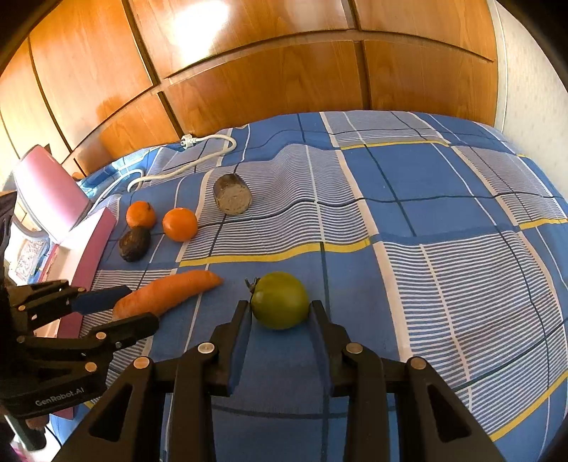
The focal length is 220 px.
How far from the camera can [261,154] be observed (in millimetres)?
269

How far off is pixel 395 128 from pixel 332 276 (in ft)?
0.88

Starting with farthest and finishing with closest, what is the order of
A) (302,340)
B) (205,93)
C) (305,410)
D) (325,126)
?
(205,93) > (325,126) > (302,340) > (305,410)

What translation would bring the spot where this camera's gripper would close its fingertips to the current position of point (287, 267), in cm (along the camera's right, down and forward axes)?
(0.5, -2.3, 2.0)

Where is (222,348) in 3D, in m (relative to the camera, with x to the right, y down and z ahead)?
(-0.022, 0.039, 0.078)

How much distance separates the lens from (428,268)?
0.401ft

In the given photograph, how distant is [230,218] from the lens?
0.21 meters

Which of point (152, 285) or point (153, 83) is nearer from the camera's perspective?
point (152, 285)

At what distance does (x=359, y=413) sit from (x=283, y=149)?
26.1 centimetres

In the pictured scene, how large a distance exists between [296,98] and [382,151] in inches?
8.63

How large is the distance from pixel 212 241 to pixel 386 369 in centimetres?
16.8

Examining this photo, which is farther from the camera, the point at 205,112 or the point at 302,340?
the point at 205,112

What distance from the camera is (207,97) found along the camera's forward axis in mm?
332

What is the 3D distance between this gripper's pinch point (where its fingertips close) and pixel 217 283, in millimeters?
53

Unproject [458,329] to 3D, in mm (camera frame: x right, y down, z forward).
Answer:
(106, 48, 89)

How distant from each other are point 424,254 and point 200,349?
0.485 ft

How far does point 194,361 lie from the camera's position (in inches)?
2.67

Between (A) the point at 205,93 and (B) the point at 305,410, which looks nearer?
(B) the point at 305,410

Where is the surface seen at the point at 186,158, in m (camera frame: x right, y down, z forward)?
(-0.156, -0.152, 0.324)

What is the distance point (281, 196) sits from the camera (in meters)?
0.20

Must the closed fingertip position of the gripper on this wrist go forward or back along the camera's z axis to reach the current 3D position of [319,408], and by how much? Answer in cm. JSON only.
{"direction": "back", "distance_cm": 4.4}

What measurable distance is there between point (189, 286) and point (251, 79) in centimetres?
37.1

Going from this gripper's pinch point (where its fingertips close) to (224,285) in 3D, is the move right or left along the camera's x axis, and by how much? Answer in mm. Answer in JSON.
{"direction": "left", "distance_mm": 41}

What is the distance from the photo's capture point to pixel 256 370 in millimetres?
108

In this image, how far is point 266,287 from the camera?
114 mm

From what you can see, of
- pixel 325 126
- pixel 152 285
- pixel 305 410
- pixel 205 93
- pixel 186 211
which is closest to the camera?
pixel 305 410

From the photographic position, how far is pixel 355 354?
73 millimetres
